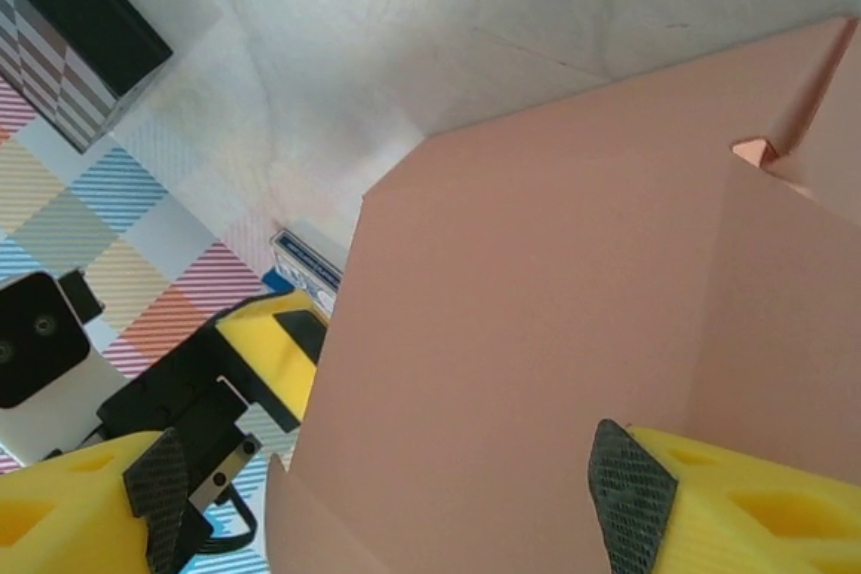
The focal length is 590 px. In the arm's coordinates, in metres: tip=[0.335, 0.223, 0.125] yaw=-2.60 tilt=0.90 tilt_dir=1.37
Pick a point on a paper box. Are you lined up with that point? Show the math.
Paper box: at (579, 280)
Where the gripper would land if it went straight down: (647, 125)
Gap right in the image ~ 0.007 m, ignoring height (the point only appears left of the landing spot because of the viewpoint)
Gap up in the image ~ -0.014 m
Image right, in the arm's axes = (cos(yaw), sin(yaw)) = (cos(-2.60), sin(-2.60)) = (-0.857, -0.516)
Image up, in the arm's axes = (-sin(yaw), cos(yaw)) = (0.516, -0.857)
Move = gap right * image right + gap up * image up = 0.007 * (-0.857, -0.516) + (-0.014) * (0.516, -0.857) = (-0.013, 0.008) m
Target = tip + move = (0.335, 0.223) + (-0.013, 0.008) = (0.322, 0.231) m
Length of the move = sqrt((-0.013)**2 + 0.008**2) = 0.015 m
Lined up (within 0.02 m)? 0.015 < 0.02, so yes
